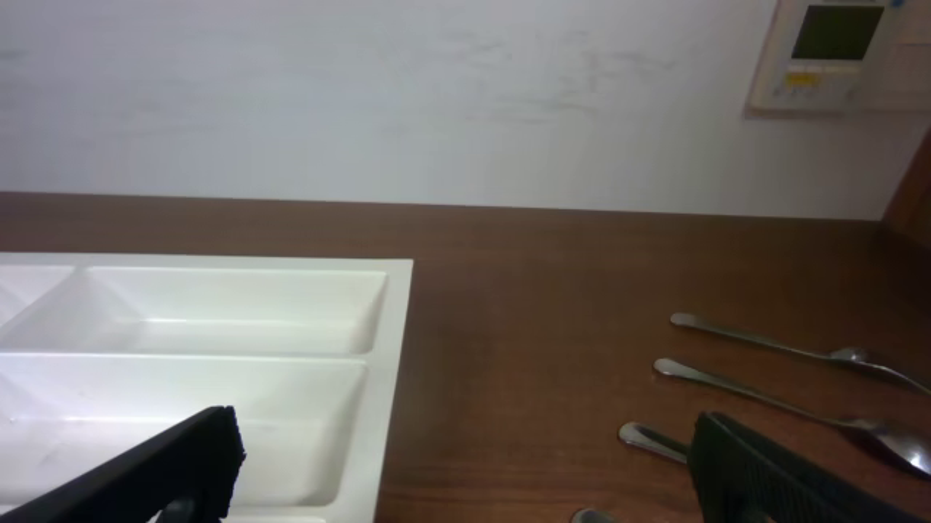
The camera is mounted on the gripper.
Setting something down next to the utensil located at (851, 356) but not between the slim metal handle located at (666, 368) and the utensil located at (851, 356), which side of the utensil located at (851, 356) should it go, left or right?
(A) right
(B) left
A
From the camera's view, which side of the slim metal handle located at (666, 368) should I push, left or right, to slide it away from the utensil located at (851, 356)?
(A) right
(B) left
A
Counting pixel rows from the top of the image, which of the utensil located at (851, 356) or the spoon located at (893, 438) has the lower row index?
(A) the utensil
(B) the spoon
A
